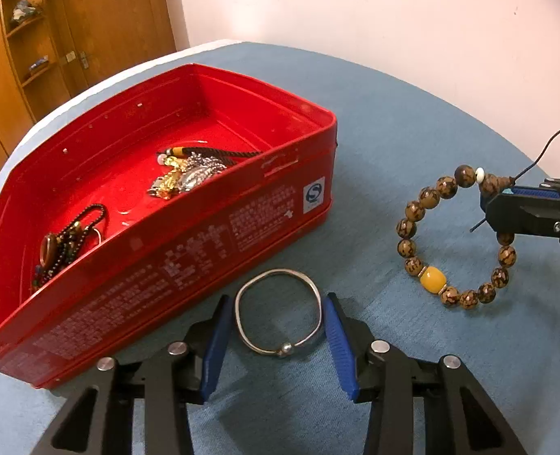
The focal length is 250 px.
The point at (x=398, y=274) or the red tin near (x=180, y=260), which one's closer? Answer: red tin near (x=180, y=260)
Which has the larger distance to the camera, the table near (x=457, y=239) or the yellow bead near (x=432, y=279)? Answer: table
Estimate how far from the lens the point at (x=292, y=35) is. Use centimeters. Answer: 62.2
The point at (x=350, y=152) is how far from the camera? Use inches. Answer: 7.9
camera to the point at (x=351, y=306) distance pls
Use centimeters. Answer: 11.9
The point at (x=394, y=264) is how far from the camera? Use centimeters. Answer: 13.2
